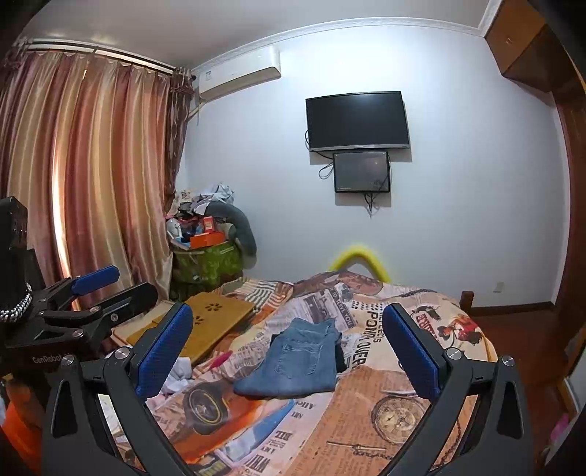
**From where this photo was taken, how far away is point (x=116, y=187), in m? Just the number.**
1.38

**Report the depth value at point (x=302, y=167). Use m. Just the number.**
1.69

**At what distance from the camera does point (x=334, y=132) appear, in m? Just the number.**
1.47

**In this image, is point (x=212, y=216) over 3 m away from the camera?**
No.

**depth check: point (x=269, y=327) vs point (x=165, y=198), which is farther**
point (x=165, y=198)

**need distance point (x=212, y=216) to point (x=302, y=167)
Use m. Just the number.**
0.82

